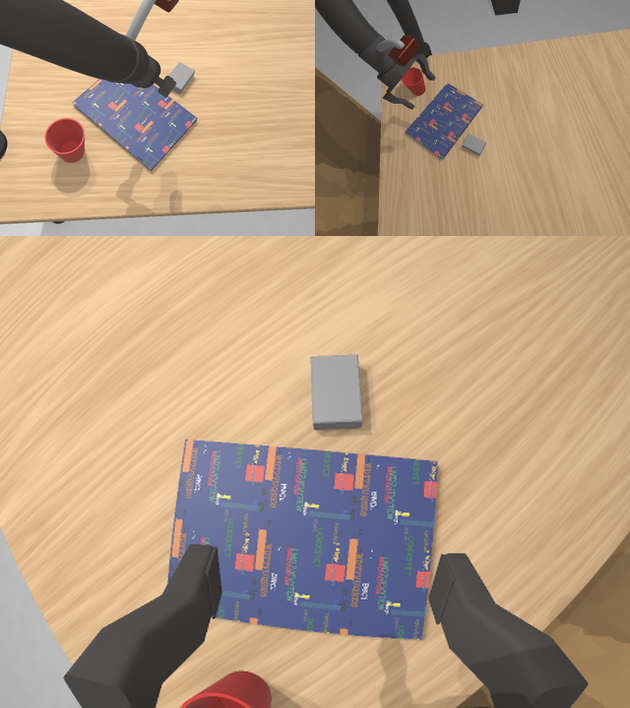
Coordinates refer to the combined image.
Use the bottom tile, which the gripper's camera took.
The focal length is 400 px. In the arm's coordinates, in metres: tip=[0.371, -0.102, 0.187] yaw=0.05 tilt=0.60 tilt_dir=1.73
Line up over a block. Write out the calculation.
Block: pixel (336, 392)
Where the gripper would land if lowered straight down: (332, 552)
Offset right in the image ≈ -0.001 m
Offset up in the image ≈ 0.146 m
Image right, in the arm's axes = (cos(yaw), sin(yaw)) = (cos(0.05), sin(0.05)) = (0.999, 0.050)
Image up, in the arm's axes = (-sin(yaw), cos(yaw)) = (-0.050, 0.999)
Move = offset right * image right + offset up * image up = -0.001 * (0.999, 0.050) + 0.146 * (-0.050, 0.999) = (-0.008, 0.146) m
Target = tip + move = (0.371, -0.102) + (-0.008, 0.146) = (0.363, 0.044) m
Distance to move = sqrt((-0.008)^2 + 0.146^2) = 0.146 m
Lined up before moving (within 0.02 m)? 0.146 >= 0.02, so no
